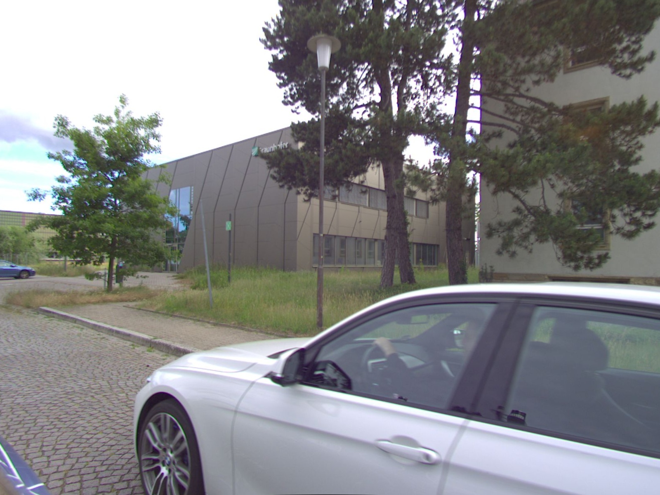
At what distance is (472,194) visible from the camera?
9714 millimetres

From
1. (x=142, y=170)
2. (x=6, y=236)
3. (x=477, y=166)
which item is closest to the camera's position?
(x=477, y=166)

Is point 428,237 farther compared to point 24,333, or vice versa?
point 428,237

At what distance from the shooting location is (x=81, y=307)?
1247 cm

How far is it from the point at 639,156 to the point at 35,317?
1852 centimetres

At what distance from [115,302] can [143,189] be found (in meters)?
4.07

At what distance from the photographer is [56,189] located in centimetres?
1495

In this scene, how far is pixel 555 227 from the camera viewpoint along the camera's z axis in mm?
9786

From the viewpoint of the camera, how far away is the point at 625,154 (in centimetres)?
1270

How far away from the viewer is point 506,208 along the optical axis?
58.9 ft

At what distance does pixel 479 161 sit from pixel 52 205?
14009mm

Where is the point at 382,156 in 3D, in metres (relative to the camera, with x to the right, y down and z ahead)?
(1.33, -2.23, 10.37)

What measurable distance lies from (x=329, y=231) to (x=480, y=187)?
774 inches

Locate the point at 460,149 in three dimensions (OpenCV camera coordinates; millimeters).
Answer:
(3141, -2277, 9881)

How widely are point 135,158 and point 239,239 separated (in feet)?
49.0

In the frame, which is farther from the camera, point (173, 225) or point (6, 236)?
point (6, 236)

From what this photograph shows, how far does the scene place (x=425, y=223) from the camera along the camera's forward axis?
39.6 meters

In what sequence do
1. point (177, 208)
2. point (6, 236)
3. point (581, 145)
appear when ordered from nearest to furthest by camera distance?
point (581, 145)
point (177, 208)
point (6, 236)

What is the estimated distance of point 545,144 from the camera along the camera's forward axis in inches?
427

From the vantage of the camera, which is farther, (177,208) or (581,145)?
(177,208)

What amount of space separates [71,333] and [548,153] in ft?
38.3

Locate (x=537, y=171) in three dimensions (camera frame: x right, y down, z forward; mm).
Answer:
(4549, -1613, 9032)

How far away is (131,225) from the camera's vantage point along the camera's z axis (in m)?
17.2
